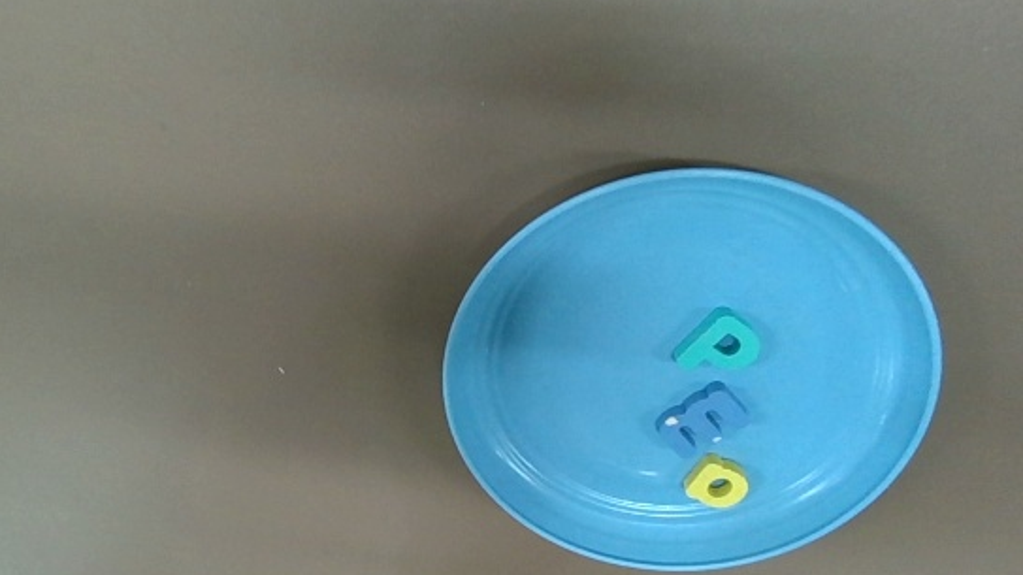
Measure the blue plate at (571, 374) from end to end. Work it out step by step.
Real size ≈ 19.5 cm
Endpoints: (443, 369), (942, 369)
Apparent size = 942 - 443 = 499 px
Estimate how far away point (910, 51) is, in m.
0.249
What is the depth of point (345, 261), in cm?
32.8
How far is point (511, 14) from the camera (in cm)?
26.6
